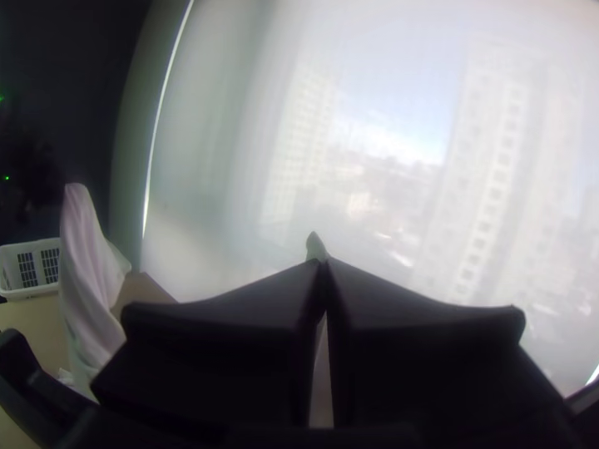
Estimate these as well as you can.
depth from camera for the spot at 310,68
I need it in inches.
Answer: Roughly 28.7 in.
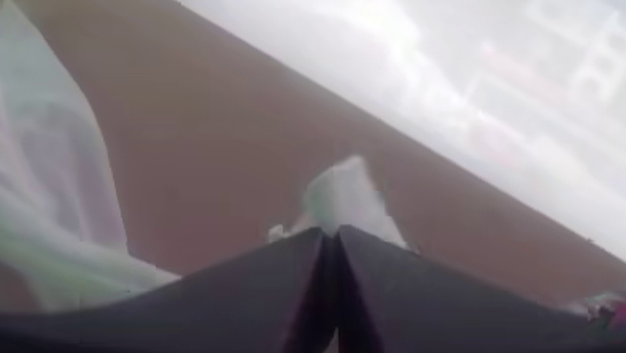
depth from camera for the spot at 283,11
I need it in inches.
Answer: Roughly 33.8 in.
